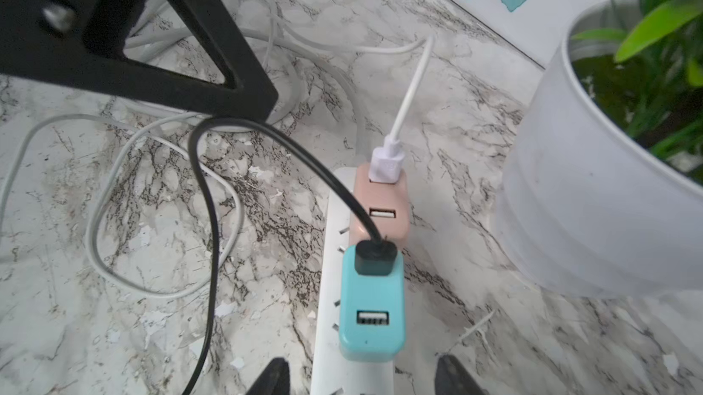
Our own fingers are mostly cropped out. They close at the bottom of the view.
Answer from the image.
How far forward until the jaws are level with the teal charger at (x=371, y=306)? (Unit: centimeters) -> 2.0 cm
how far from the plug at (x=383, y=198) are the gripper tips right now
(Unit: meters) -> 0.069 m
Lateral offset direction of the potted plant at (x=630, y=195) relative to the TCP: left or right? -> right
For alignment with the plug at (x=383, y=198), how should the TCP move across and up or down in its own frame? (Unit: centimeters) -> 1.2 cm right, then 3.4 cm up
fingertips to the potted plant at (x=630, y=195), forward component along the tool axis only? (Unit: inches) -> 1.2 in
